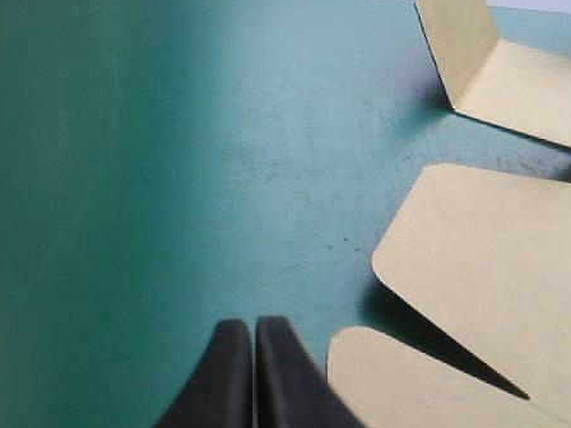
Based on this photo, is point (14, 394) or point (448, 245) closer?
point (14, 394)

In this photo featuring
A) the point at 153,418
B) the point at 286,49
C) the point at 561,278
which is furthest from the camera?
the point at 286,49

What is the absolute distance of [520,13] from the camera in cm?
74.2

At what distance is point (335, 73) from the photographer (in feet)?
1.907

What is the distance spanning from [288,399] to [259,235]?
1.051 ft

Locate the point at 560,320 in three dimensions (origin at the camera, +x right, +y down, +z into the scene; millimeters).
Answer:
(159, 62, 382)

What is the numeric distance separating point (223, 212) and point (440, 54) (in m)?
0.253

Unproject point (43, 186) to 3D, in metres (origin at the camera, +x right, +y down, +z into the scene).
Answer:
(-0.163, -0.019, 0.419)

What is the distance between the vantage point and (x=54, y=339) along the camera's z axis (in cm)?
32.8

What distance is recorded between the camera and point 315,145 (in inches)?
19.26

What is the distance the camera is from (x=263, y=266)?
386mm

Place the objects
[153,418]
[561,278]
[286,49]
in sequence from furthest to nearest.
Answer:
[286,49]
[561,278]
[153,418]

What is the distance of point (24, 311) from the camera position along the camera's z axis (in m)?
0.340

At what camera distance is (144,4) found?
653mm

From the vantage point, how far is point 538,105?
57.4 cm

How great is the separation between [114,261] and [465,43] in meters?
0.393

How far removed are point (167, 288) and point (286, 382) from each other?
11.09 inches

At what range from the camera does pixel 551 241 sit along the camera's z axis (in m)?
0.435

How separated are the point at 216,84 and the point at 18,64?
173mm

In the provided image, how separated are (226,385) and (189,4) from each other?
0.632 meters

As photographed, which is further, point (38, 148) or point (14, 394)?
point (38, 148)

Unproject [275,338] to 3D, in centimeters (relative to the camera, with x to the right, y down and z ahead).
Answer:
(-0.2, 2.1, 10.7)

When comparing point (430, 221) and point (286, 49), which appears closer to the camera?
point (430, 221)
